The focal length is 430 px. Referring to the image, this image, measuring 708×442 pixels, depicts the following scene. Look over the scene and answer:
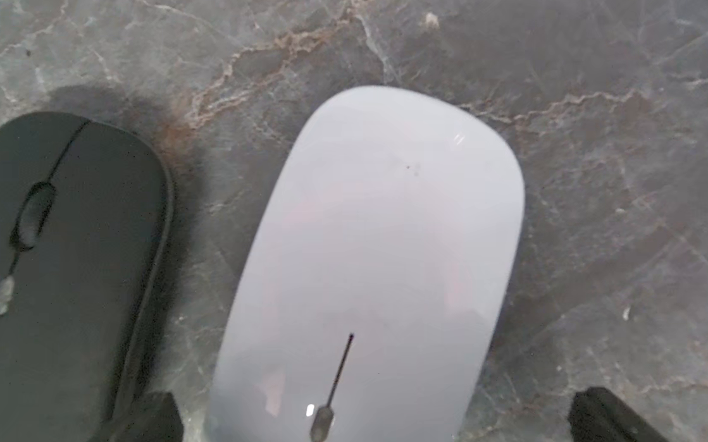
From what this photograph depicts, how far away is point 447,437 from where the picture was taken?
0.097 m

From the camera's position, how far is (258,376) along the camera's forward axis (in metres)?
0.101

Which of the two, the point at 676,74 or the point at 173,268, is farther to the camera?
the point at 173,268

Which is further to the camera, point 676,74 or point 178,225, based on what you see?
point 178,225

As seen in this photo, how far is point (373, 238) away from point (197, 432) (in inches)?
3.20

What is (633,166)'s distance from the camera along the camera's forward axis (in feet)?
0.338

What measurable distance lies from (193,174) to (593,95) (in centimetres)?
10.9

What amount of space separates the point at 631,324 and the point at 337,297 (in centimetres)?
7.6

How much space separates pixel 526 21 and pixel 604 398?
0.085m

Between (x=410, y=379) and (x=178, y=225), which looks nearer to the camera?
(x=410, y=379)

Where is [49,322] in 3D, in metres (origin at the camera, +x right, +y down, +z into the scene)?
(-0.073, 0.022, 0.108)

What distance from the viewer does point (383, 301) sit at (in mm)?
93

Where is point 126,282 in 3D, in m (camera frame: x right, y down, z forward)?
(-0.055, 0.014, 0.108)

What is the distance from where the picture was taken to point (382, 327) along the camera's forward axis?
3.68 inches

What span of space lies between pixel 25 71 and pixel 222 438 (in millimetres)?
114

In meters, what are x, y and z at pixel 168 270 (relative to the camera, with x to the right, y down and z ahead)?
(-0.053, 0.013, 0.127)

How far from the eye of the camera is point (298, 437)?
100 millimetres

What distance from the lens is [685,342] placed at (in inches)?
4.14

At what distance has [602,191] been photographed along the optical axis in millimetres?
105

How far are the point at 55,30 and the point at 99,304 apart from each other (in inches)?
3.07

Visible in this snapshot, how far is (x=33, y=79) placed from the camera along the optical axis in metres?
0.128
